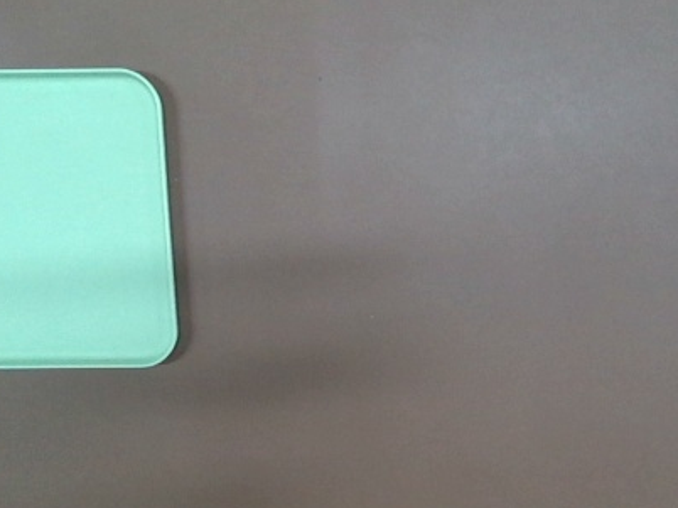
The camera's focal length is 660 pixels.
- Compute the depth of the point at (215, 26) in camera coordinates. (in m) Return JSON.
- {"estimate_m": 0.588}
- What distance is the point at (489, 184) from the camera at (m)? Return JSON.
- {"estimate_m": 0.576}
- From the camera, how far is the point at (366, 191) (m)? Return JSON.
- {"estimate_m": 0.590}
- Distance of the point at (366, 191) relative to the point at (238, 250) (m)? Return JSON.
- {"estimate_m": 0.129}
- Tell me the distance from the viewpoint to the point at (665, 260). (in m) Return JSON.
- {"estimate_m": 0.564}
